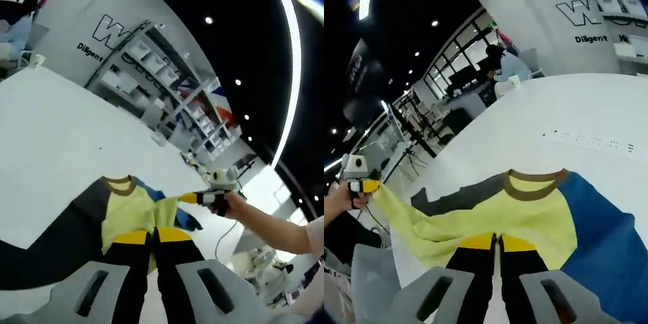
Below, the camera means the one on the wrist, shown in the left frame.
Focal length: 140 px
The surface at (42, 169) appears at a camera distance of 22.7 centimetres.
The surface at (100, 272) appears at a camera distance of 4.8 centimetres.
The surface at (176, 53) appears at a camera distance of 182.9 centimetres.
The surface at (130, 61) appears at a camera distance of 206.8 centimetres.
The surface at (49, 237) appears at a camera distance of 15.5 centimetres.
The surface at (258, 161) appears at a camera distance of 511.6 centimetres.
